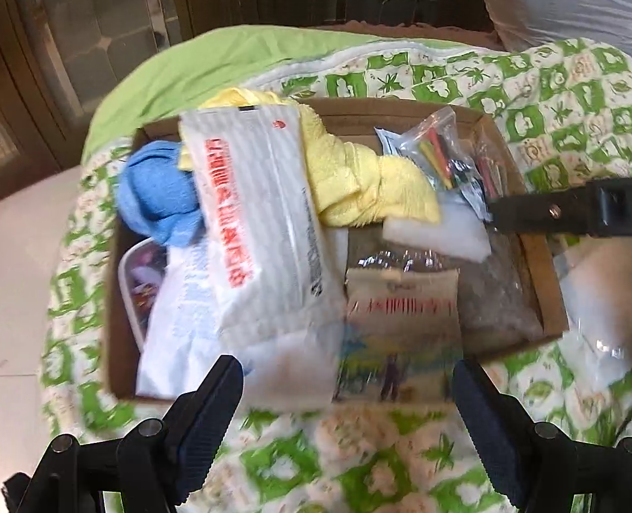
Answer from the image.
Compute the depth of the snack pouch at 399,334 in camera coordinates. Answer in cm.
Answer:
17.0 cm
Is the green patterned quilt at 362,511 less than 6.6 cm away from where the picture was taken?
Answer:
No
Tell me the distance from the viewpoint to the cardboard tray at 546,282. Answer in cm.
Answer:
19.9 cm
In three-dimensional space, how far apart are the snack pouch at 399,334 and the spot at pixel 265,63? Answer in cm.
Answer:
29.5 cm
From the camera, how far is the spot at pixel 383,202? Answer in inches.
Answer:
7.6 in
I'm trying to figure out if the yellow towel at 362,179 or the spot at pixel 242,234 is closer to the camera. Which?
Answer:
The spot at pixel 242,234
